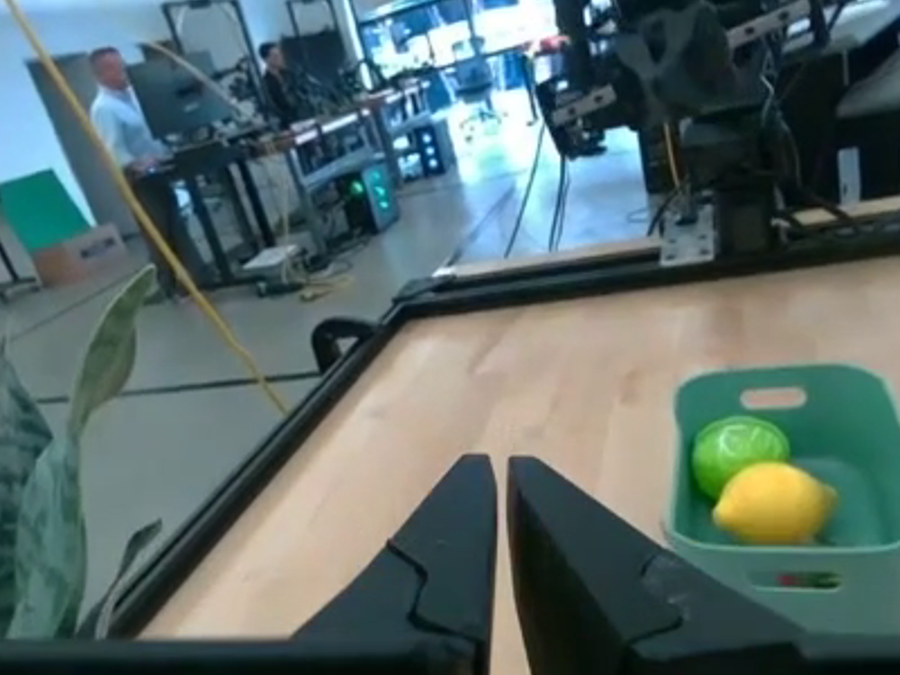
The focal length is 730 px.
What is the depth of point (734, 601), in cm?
6.3
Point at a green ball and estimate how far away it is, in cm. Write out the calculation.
Position in the image: (739, 442)
Edges: (693, 472), (776, 427)
Span in pixels = √((776 − 693)² + (472 − 427)²) = 94 px
True span ≈ 4.9 cm
Depth = focal length × true span / span in pixels = 730 × 4.9 / 94 = 38.1 cm
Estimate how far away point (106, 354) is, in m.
0.159
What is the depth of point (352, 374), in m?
0.701
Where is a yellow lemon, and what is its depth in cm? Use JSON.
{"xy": [775, 507], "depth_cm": 33.0}
